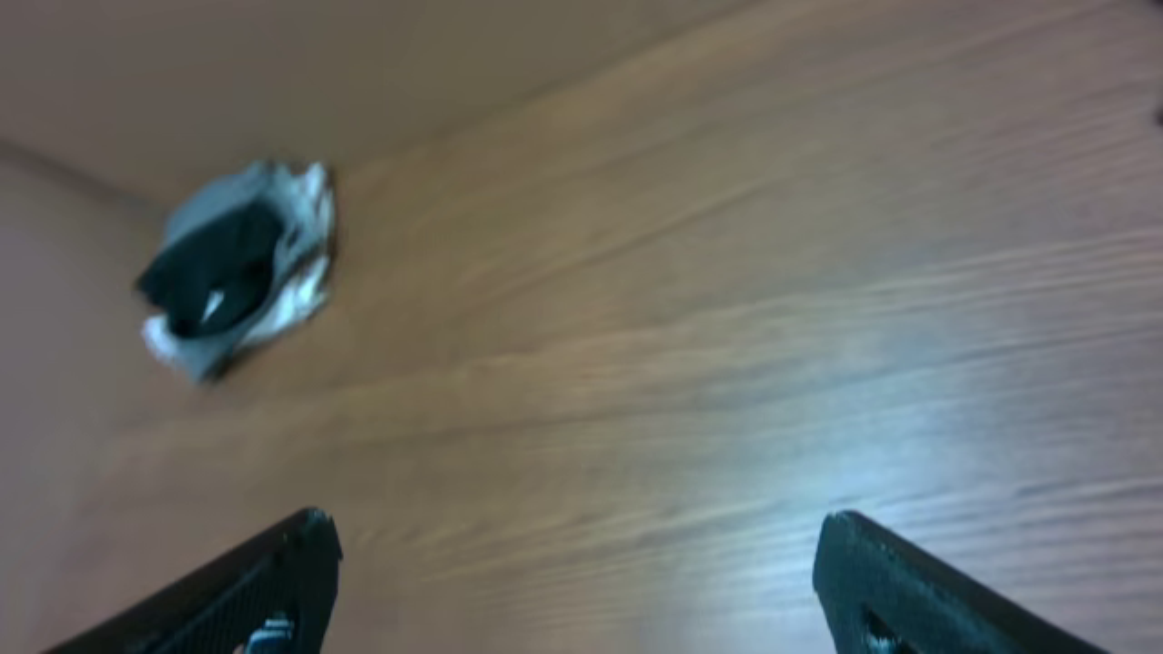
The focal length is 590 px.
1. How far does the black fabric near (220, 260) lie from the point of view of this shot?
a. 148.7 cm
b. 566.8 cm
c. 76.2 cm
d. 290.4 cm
c
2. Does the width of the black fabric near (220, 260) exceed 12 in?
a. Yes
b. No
b
